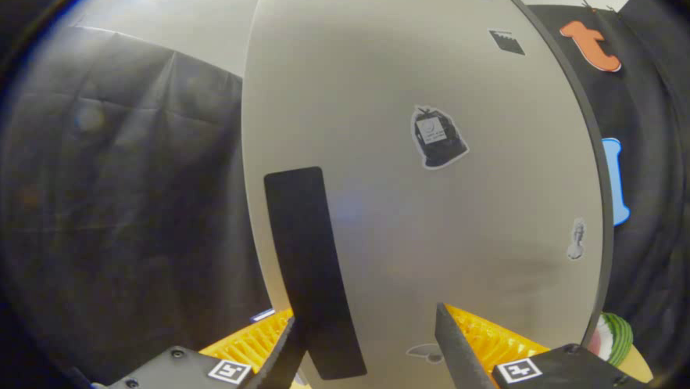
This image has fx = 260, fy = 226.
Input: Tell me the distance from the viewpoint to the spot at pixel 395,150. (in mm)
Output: That's 160 mm.
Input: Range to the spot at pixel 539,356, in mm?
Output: Maybe 53 mm.
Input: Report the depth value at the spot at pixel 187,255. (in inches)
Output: 25.6 in from the camera.
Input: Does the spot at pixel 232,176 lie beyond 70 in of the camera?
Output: no
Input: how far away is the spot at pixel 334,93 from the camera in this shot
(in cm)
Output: About 16.4 cm from the camera.
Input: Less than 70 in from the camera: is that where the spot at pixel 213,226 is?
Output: yes
